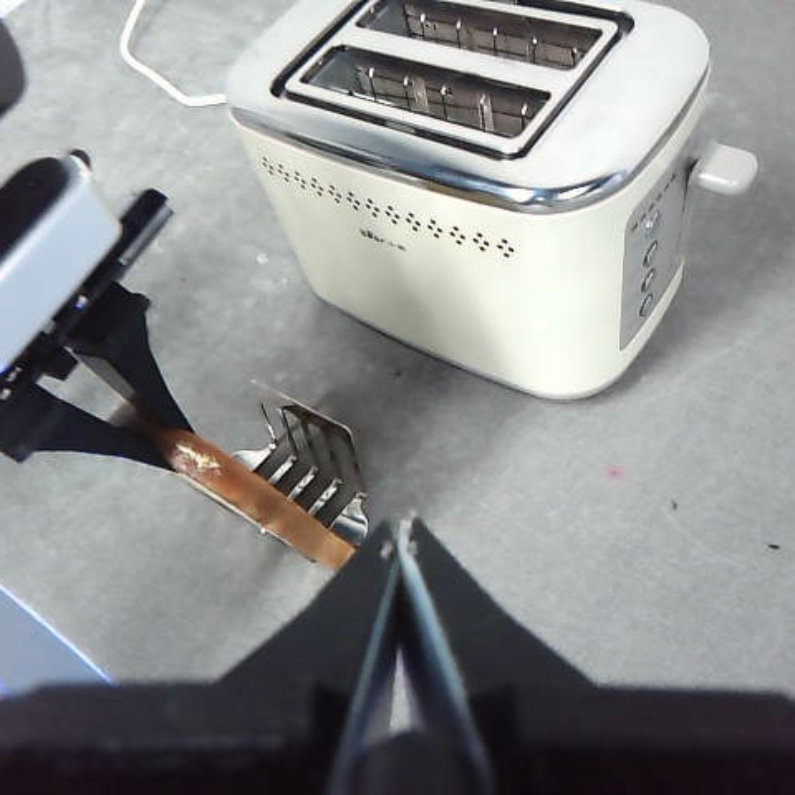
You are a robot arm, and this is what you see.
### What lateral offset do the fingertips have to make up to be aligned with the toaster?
right by 3.5 cm

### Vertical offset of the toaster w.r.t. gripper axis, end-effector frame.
up by 4.6 cm

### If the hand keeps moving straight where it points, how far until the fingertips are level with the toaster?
25.2 cm

